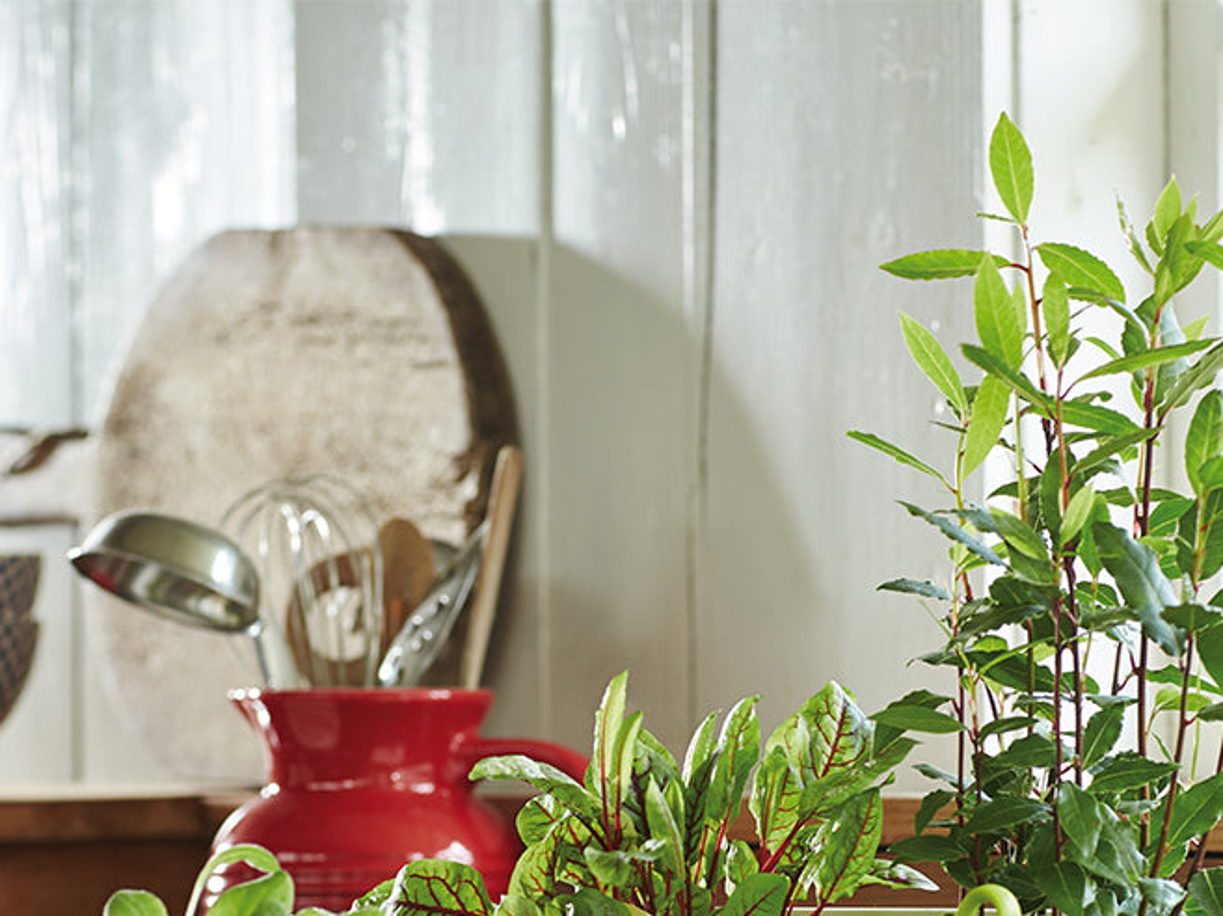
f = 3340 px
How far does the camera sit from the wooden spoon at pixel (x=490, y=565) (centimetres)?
Somewhere near 203.0 centimetres.
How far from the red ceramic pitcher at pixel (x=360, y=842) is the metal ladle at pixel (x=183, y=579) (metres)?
Roughly 0.190 metres.
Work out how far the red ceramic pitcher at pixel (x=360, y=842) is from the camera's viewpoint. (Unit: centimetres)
Roughly 185.0 centimetres.
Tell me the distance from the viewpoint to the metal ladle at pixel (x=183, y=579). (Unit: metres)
I'd estimate 1.903 metres.
